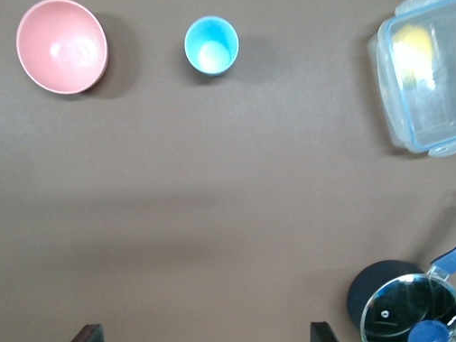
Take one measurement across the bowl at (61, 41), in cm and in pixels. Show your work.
Physical span ≈ 13.2 cm
Opposite edges: (16, 46), (107, 46)
Apparent span = 107 - 16 = 91 px
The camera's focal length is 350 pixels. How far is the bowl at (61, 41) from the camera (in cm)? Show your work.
Depth = focal length · physical span / apparent span = 350 · 13.2 / 91 = 50.8 cm
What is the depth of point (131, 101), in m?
0.585
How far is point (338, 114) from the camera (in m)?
0.589
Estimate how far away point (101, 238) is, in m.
0.626
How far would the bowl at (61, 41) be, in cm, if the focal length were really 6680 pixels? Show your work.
Depth = focal length · physical span / apparent span = 6680 · 13.2 / 91 = 969.0 cm
